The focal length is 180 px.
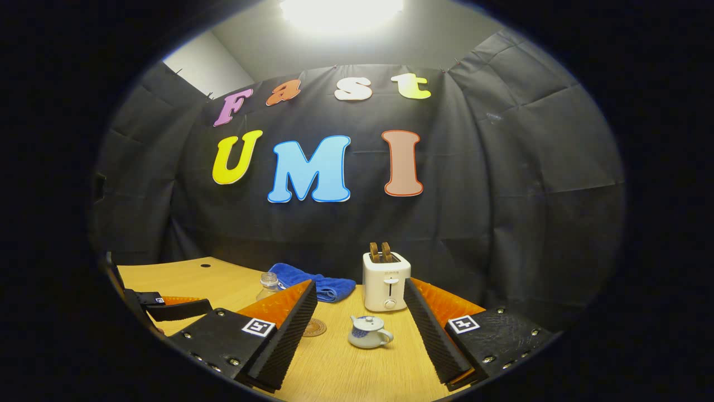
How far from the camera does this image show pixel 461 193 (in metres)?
0.62

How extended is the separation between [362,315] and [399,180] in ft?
1.80

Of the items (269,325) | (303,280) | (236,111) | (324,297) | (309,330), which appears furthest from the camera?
(236,111)

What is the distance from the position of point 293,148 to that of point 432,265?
0.79 metres

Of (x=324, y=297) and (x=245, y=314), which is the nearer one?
(x=245, y=314)

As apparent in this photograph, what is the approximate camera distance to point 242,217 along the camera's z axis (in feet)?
2.20

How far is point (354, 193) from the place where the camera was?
26.19 inches

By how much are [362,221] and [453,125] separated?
2.169 feet

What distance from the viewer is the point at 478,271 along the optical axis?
1.686 ft

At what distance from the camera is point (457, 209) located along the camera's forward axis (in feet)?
2.03

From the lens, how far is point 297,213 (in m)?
0.67

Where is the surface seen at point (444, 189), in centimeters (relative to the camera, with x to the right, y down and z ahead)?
(35.2, -7.6, 66.1)

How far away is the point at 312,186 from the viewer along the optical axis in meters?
0.67

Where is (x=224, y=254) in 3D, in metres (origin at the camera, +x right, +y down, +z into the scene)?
(-0.661, 0.275, 0.679)

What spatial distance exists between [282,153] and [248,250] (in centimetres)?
50.9

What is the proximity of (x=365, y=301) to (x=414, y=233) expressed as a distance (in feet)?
1.15

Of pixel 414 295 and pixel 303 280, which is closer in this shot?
pixel 414 295

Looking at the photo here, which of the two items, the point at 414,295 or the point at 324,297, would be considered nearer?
the point at 414,295

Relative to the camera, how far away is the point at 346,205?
0.66 metres

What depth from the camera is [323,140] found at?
695 millimetres

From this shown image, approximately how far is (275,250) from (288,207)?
218 millimetres

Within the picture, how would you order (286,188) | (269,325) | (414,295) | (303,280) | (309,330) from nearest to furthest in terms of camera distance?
(269,325), (414,295), (309,330), (303,280), (286,188)

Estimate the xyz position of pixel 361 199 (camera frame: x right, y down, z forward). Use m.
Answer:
(0.015, -0.030, 0.665)
